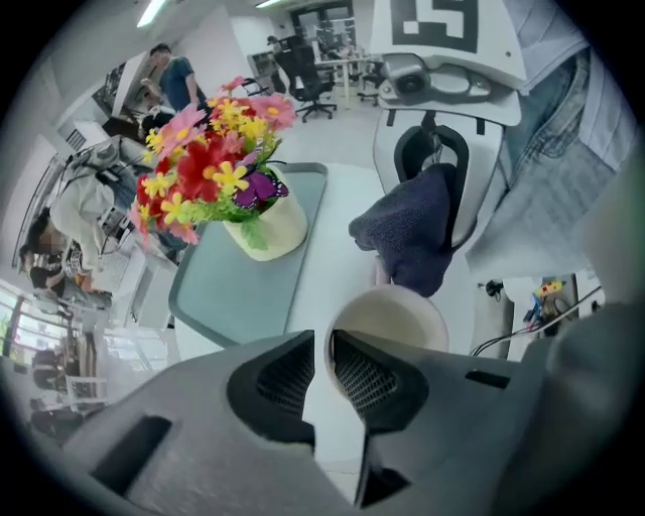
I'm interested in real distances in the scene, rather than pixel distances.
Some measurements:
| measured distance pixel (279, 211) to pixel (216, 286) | 162 millimeters |
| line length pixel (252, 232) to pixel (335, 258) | 108 millimeters |
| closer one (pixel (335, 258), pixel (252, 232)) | Pixel (252, 232) |
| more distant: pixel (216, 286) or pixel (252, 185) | Pixel (216, 286) |
